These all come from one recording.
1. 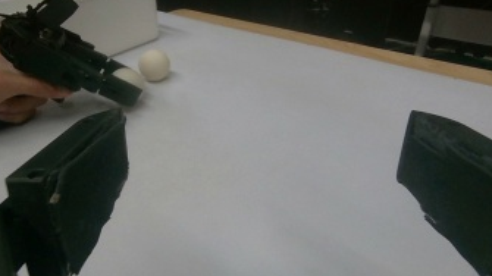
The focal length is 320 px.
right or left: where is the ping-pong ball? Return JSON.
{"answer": "left"}
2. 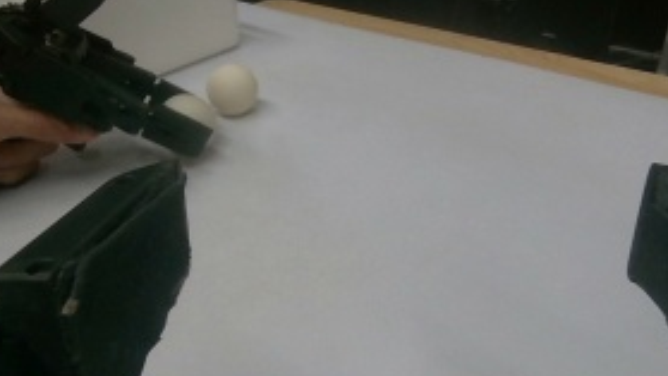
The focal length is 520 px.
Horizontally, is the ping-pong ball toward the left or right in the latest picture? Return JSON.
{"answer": "left"}
